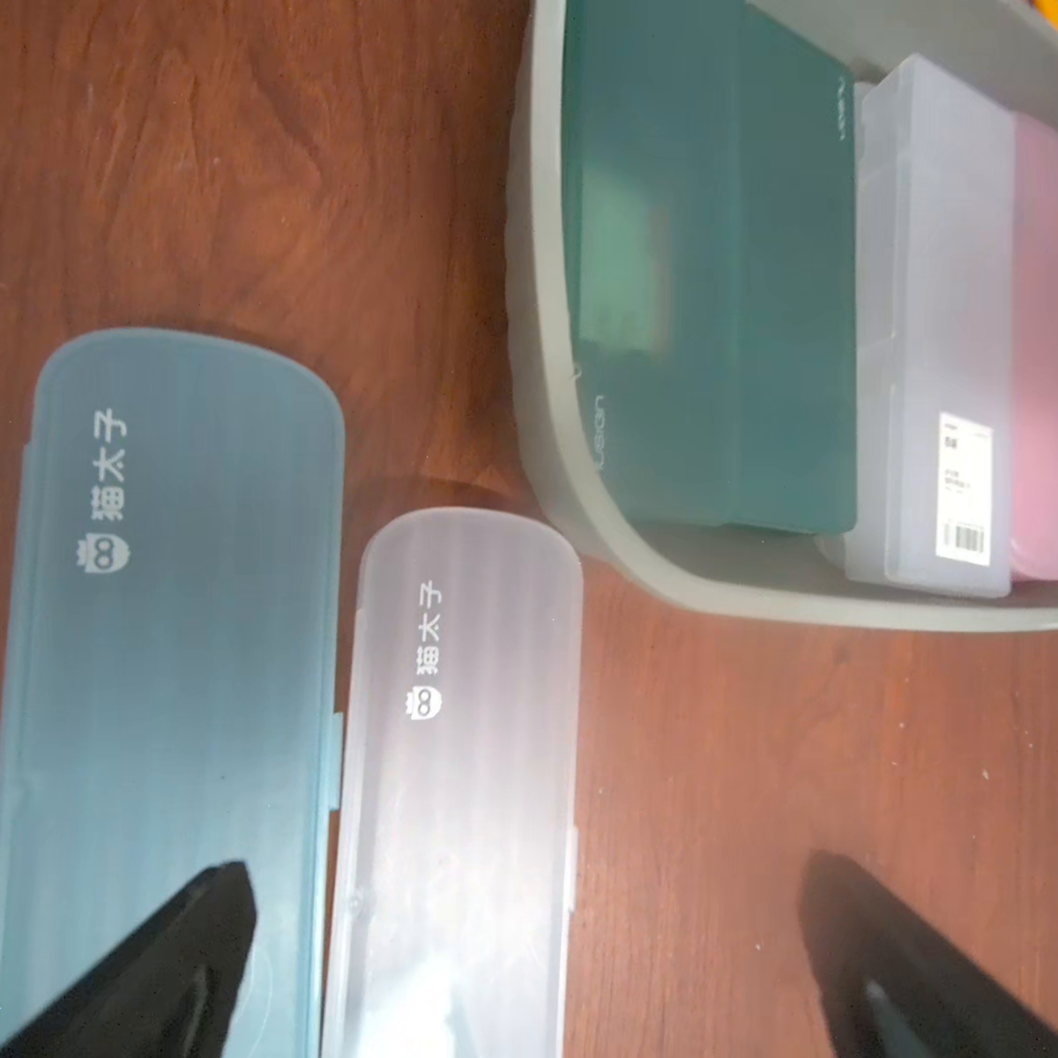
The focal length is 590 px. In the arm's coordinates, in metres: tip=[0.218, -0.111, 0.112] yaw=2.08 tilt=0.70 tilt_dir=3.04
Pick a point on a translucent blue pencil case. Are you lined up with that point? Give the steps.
Translucent blue pencil case: at (165, 641)
Spot straight below the gripper: (399, 746)
Offset right in the image ≈ -0.063 m
Offset up in the image ≈ 0.032 m
Image right, in the arm's axes = (cos(yaw), sin(yaw)) = (cos(2.08), sin(2.08)) = (-0.487, 0.873)
Image up, in the arm's axes = (-sin(yaw), cos(yaw)) = (-0.873, -0.487)
Move = offset right * image right + offset up * image up = -0.063 * (-0.487, 0.873) + 0.032 * (-0.873, -0.487) = (0.003, -0.071) m
Target = tip + move = (0.218, -0.111) + (0.003, -0.071) = (0.221, -0.182) m
Length of the move = sqrt(0.003^2 + (-0.071)^2) = 0.071 m
Lined up (within 0.02 m)? 0.071 >= 0.02, so no
